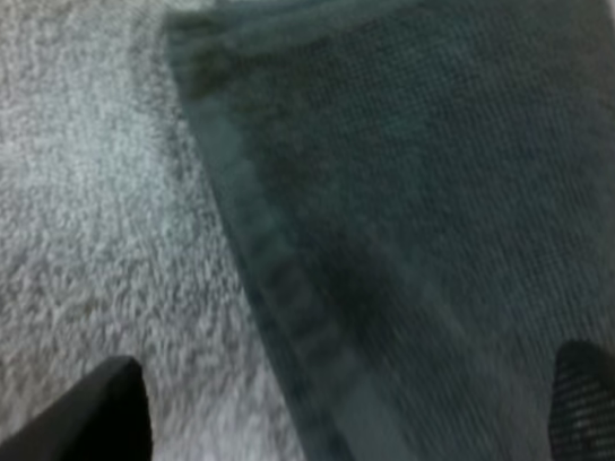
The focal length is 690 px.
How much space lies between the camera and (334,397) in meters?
0.194

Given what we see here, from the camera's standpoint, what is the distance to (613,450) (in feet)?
0.269

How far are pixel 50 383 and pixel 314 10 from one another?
0.123 metres

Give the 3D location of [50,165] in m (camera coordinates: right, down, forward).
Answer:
(-0.063, -0.016, 0.170)

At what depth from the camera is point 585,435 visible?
8.9 centimetres

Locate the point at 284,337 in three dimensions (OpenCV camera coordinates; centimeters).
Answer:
(-0.6, 2.9, 19.0)

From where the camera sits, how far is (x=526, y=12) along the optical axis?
0.750 ft

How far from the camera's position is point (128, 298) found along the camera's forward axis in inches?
6.91

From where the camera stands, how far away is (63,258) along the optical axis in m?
0.170

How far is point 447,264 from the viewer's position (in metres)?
0.211

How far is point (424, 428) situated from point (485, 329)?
0.036 metres

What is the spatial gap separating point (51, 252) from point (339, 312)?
0.256ft

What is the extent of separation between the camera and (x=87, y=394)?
85 millimetres

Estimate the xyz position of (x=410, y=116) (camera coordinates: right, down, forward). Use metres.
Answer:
(0.031, -0.034, 0.208)

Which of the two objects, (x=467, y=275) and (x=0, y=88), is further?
(x=467, y=275)

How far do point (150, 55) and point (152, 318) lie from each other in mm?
68

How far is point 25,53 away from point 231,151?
55mm

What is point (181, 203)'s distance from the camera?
0.182 metres

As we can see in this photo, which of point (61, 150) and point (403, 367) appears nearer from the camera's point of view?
point (61, 150)

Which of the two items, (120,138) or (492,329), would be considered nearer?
(120,138)

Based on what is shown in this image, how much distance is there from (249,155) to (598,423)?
12.3 centimetres
